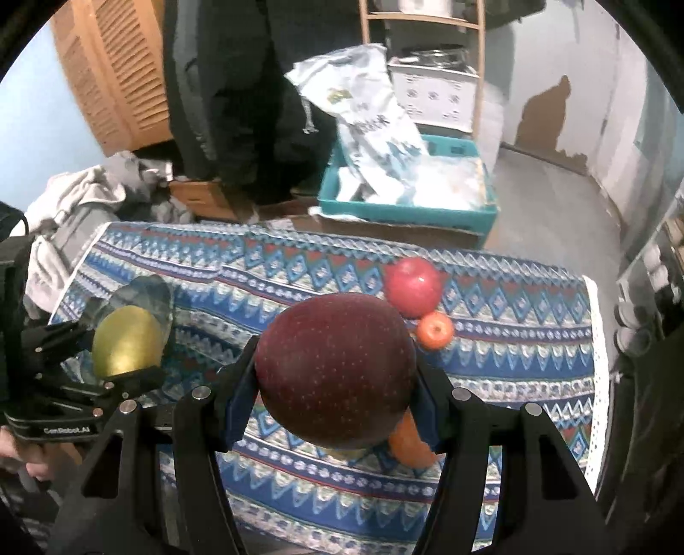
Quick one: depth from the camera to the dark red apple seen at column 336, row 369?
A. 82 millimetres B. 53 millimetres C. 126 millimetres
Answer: A
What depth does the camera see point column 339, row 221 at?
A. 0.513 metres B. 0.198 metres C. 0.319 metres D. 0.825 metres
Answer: A
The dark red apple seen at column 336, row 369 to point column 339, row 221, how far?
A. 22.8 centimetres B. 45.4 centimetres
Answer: B
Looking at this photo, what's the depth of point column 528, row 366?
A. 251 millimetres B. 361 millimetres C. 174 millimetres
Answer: A
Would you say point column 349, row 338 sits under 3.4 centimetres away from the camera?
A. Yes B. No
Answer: B
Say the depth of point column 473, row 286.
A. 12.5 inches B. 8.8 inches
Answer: A
